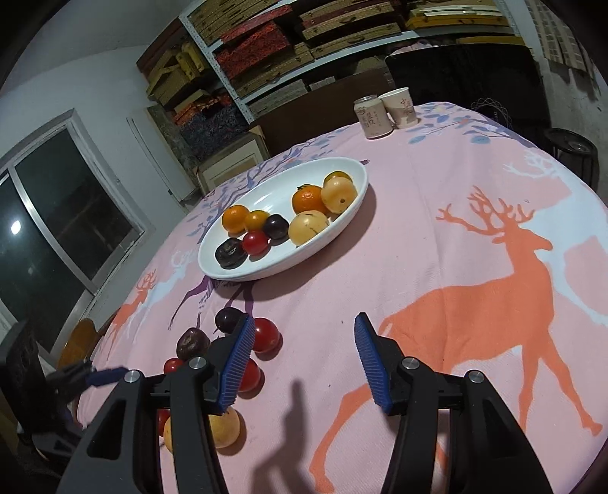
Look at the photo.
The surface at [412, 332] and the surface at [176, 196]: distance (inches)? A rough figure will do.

70 in.

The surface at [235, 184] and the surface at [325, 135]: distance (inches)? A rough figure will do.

12 in.

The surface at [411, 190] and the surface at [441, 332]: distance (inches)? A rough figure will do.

7 in.

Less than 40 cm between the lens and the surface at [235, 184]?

No.

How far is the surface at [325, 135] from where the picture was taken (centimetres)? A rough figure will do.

62 cm.

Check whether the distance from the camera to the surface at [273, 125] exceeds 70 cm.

Yes.

